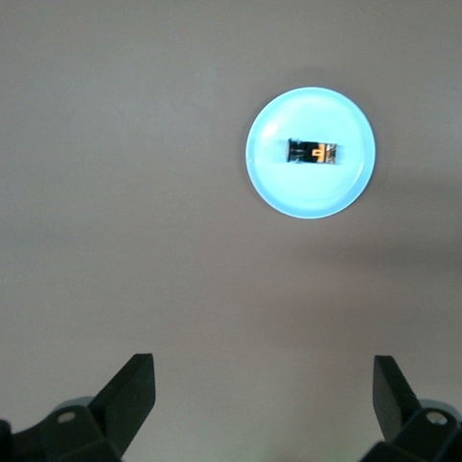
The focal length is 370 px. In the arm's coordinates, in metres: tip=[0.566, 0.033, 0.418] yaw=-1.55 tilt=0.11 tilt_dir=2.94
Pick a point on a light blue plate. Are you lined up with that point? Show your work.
Light blue plate: at (301, 190)
Going straight down, the gripper lands at: (286, 222)
Offset right in the image ≈ 0.023 m
Offset up in the image ≈ 0.051 m
Image right, in the arm's axes = (cos(yaw), sin(yaw)) = (cos(-1.55), sin(-1.55)) = (0.021, -1.000)
Image up, in the arm's axes = (-sin(yaw), cos(yaw)) = (1.000, 0.021)
Move = offset right × image right + offset up × image up = 0.023 × (0.021, -1.000) + 0.051 × (1.000, 0.021) = (0.051, -0.022) m
Goal = tip + move = (0.566, 0.033) + (0.051, -0.022) = (0.617, 0.011) m
Length of the move = √(0.051² + (-0.022)²) = 0.056 m
Lined up (within 0.02 m)? 0.056 ≥ 0.02, so no
